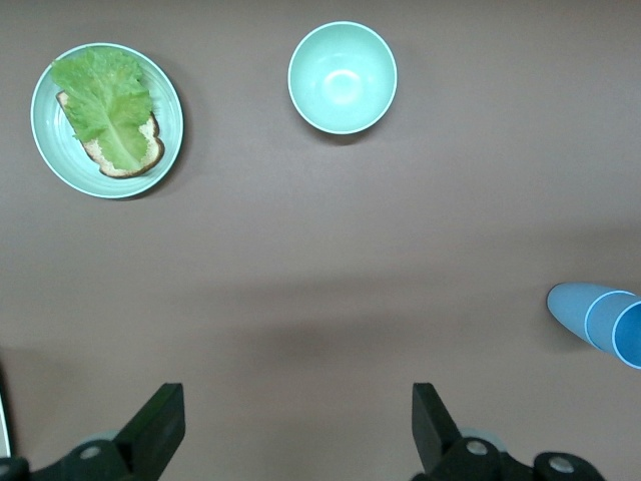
Measure the straight-line distance from the spot at [200, 270] to the spot at [377, 455]. In centimeters, please.
Taking depth into account, the spot at [200, 270] and the spot at [377, 455] are 39.1 centimeters apart.
How far apart, point to point, are the spot at [560, 438] and the spot at [305, 303] (centimeters)?
Taking depth into account, the spot at [560, 438] and the spot at [305, 303] are 44.9 centimeters apart.
Depth reading at the spot at [481, 332] (centimeters)?
The estimated depth of the spot at [481, 332] from the camera is 57.5 centimeters.
what is distance between the spot at [180, 66] and the spot at [481, 332]
In centimeters, please.
The direct distance between the spot at [180, 66] and the spot at [481, 332] works out to 57.1 centimeters.
How far back from the lens is the spot at [180, 66] (centimeters)?
The estimated depth of the spot at [180, 66] from the camera is 52.7 centimeters.
Give me the range from the camera to the spot at [316, 321]. In centimeters, please.
As far as I can tell, the spot at [316, 321] is 57.0 centimeters from the camera.
distance from camera to the spot at [560, 438] (centimeters)?
In this image, the depth of the spot at [560, 438] is roughly 59.6 centimeters.
